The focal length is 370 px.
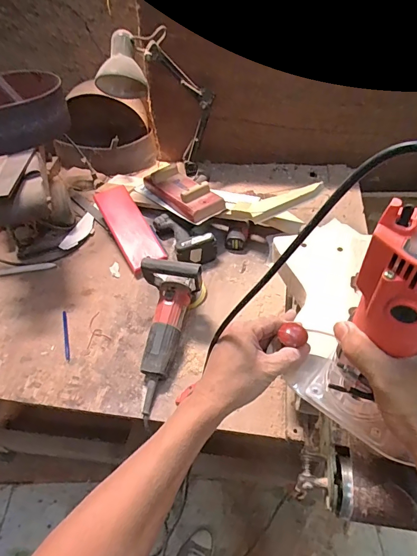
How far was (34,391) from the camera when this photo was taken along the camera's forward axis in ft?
2.515

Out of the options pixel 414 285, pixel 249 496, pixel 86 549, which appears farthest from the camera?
pixel 249 496

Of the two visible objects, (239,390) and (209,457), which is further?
(209,457)

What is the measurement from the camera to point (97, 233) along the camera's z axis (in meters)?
1.074

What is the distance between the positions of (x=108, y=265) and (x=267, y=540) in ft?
3.143

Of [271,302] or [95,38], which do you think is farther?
[95,38]

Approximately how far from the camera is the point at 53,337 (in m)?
0.844

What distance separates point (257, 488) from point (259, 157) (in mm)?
1108

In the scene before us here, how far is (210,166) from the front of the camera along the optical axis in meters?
1.252

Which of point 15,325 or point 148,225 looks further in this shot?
point 148,225

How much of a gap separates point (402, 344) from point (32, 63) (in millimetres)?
1329

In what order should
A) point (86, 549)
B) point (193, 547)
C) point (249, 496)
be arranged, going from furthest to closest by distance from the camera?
point (249, 496) → point (193, 547) → point (86, 549)

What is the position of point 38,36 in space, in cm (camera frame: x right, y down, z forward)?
(-49.5, -70.7, 109.4)

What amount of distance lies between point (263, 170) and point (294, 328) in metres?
0.901

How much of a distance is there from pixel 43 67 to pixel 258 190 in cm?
77.1

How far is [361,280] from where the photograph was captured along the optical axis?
0.918 ft

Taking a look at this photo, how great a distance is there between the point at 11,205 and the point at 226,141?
0.651 meters

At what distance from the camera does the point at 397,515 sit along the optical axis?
0.376 m

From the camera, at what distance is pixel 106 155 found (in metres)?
1.218

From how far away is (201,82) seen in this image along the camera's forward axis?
1005mm

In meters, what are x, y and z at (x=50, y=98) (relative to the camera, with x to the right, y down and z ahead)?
(-0.353, -0.401, 0.837)

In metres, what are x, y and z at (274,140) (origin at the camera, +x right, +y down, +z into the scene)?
(0.206, -0.428, 1.167)

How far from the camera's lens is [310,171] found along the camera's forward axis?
1212mm
